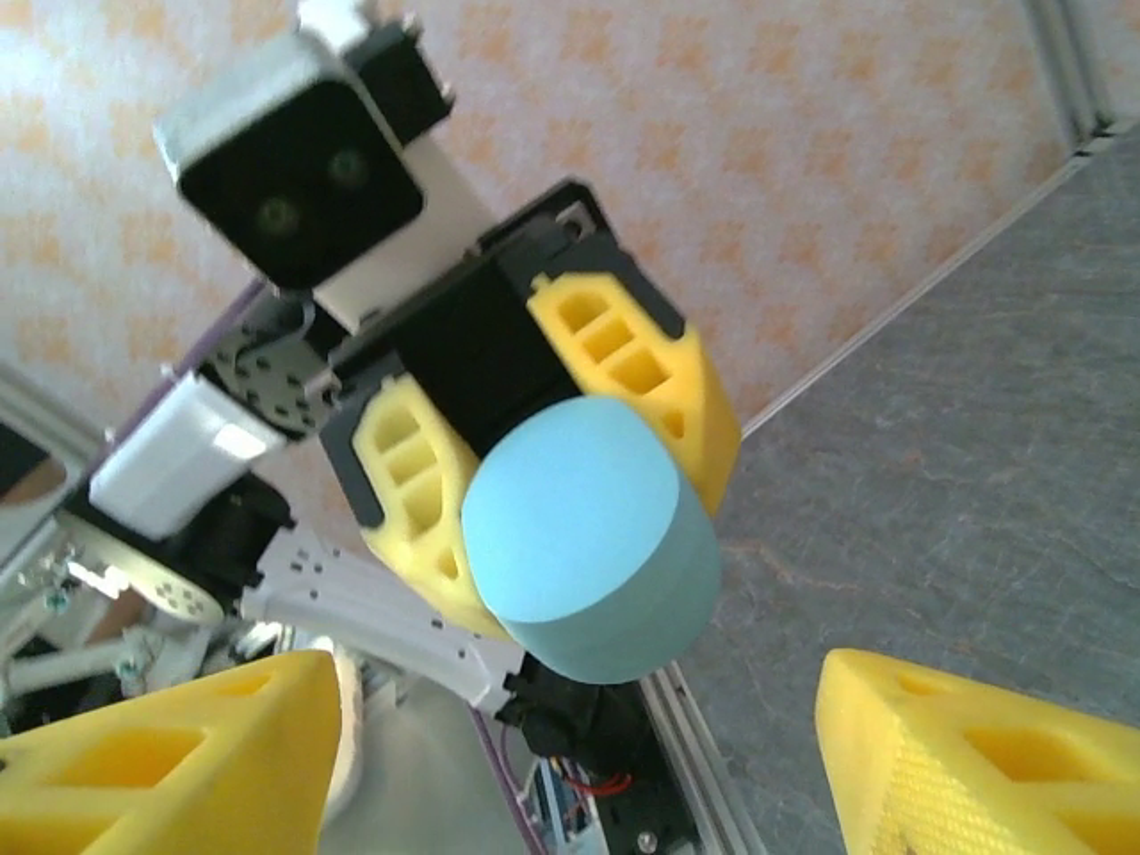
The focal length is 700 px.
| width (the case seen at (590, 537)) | 3.8 cm |
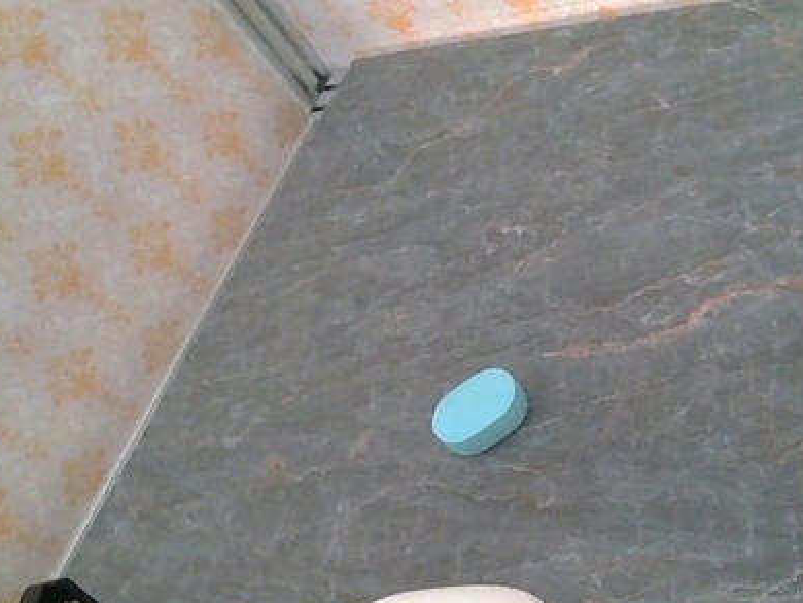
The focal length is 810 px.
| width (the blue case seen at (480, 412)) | 6.0 cm |
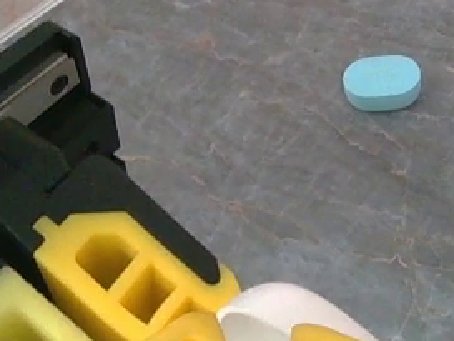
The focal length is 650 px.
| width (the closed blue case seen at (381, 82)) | 5.9 cm |
